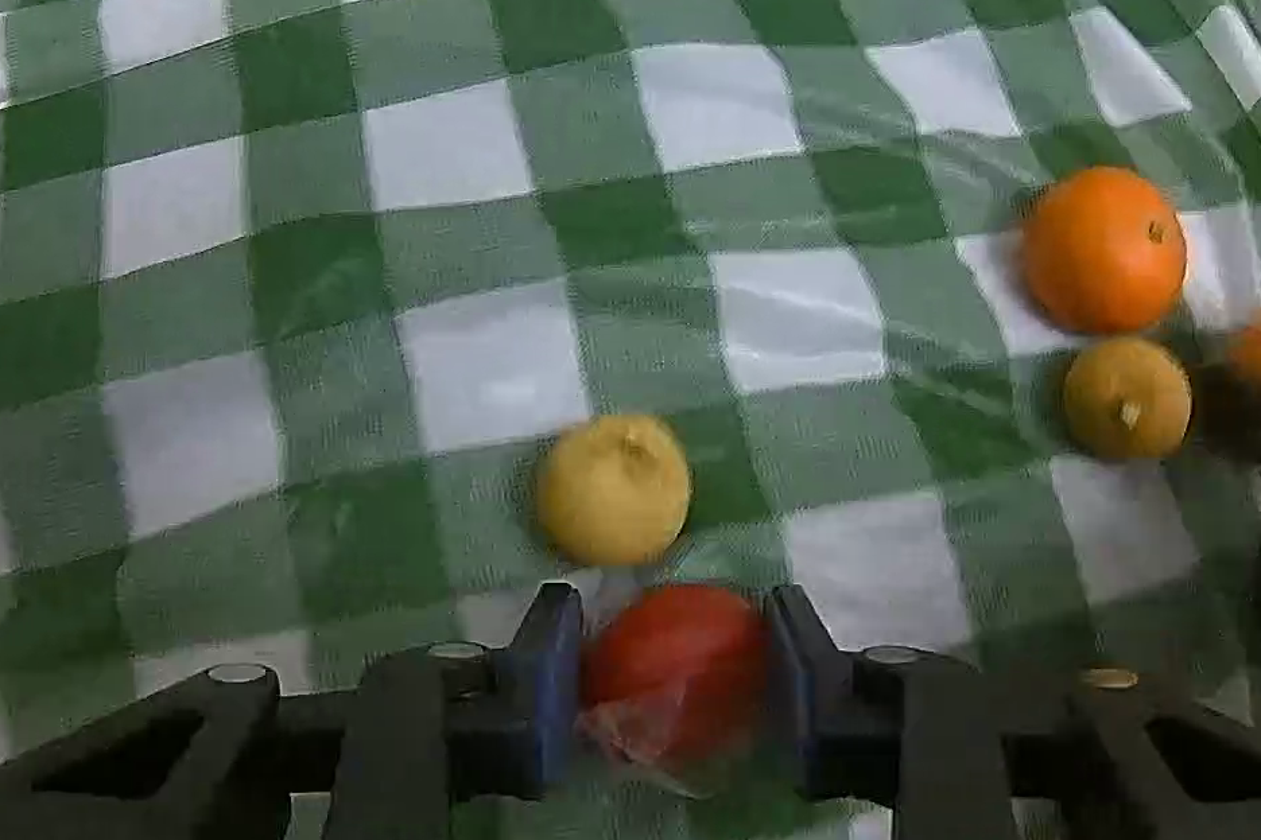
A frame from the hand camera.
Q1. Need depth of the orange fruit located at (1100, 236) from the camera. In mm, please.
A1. Roughly 202 mm.

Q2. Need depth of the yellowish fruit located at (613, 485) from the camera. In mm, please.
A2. Roughly 169 mm.

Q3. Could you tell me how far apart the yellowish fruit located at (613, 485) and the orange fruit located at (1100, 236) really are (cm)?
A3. Roughly 11.8 cm.

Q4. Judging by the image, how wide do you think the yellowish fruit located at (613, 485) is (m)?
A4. Roughly 0.027 m.

